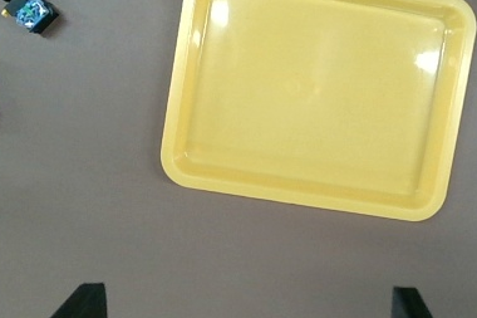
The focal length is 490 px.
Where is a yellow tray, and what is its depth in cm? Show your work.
Position in the image: (320, 81)
Opposite edges: (175, 65), (460, 113)
Apparent span = √((460 - 175)² + (113 - 65)²) = 289 px
Actual span ≈ 33.4 cm
Distance = focal length × actual span / apparent span = 490 × 33.4 / 289 = 56.6 cm
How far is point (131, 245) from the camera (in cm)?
58.3
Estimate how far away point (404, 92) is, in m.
0.584
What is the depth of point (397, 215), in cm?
57.5
